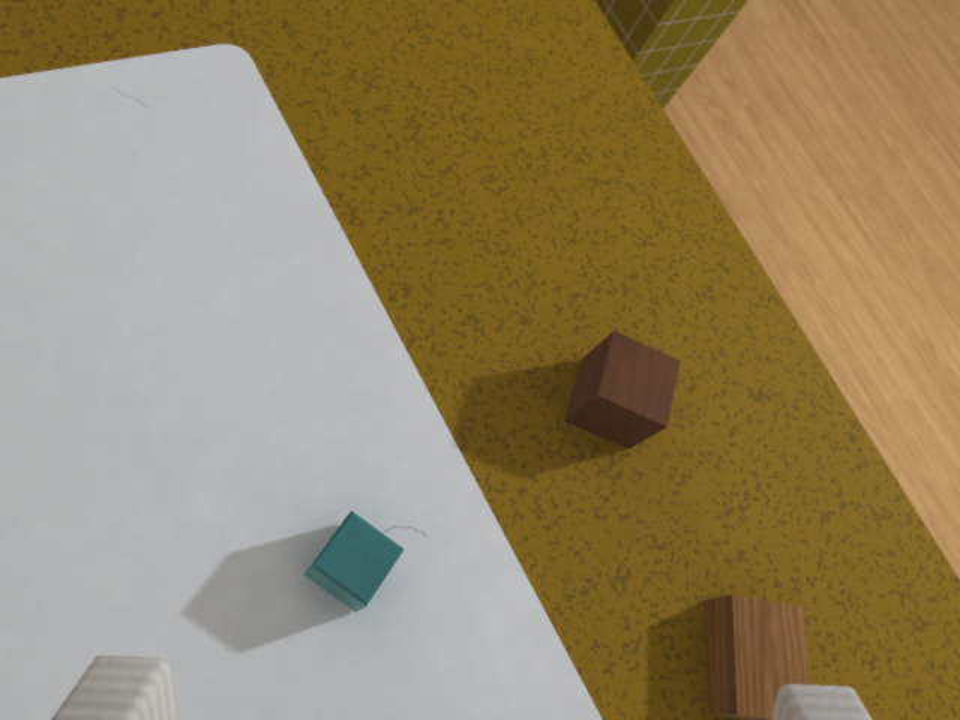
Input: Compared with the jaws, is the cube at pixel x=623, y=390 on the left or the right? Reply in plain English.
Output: With respect to the fingers, the cube at pixel x=623, y=390 is located on the right.
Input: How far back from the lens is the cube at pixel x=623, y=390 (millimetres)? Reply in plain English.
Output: The estimated depth of the cube at pixel x=623, y=390 from the camera is 334mm.
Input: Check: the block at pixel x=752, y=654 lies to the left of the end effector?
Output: nope
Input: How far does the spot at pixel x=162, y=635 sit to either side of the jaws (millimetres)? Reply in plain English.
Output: Compared with the fingertips, the spot at pixel x=162, y=635 sits off to the side by 115mm left.
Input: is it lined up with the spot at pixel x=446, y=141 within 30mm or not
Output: nope
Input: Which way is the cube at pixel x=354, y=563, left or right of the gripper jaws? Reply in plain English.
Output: In the photo, the cube at pixel x=354, y=563 is found to the left of the gripper.
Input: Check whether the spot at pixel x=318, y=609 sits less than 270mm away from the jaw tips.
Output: yep
